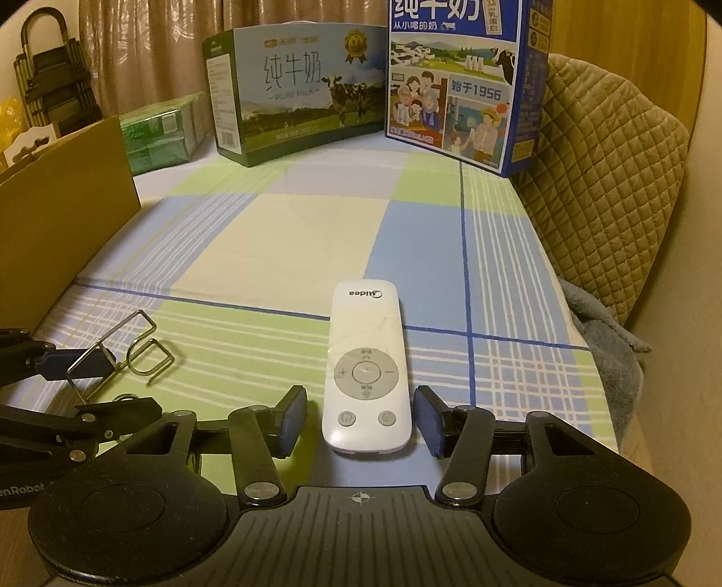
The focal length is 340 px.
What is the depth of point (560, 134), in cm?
41.4
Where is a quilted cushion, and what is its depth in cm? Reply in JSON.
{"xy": [600, 188], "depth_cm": 45.1}
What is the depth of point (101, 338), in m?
0.194
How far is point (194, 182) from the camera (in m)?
0.392
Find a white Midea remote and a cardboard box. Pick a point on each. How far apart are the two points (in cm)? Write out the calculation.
White Midea remote: at (367, 400), depth ≈ 15.6 cm
Cardboard box: at (467, 66), depth ≈ 33.4 cm
Difference across the image ≈ 38.3 cm
Depth difference = 33.4 - 15.6 = 17.8 cm
Total distance = √(difference across the image² + depth difference²) = √(38.3² + 17.8²) = 42.2 cm
